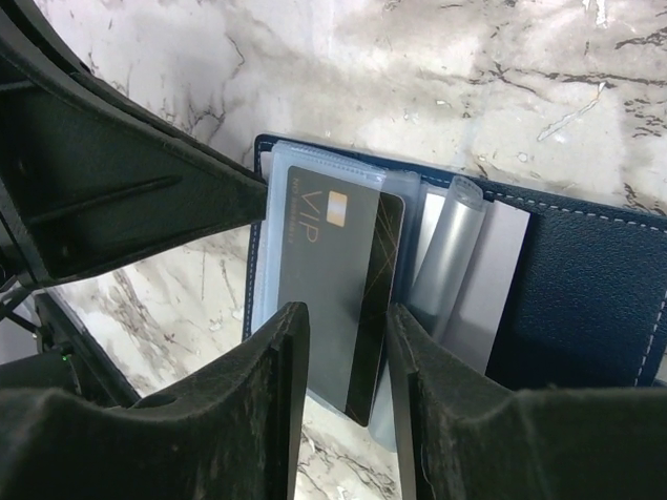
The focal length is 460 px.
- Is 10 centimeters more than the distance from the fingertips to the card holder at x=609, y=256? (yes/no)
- yes
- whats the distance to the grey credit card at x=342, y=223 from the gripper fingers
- approx. 3.0 centimeters
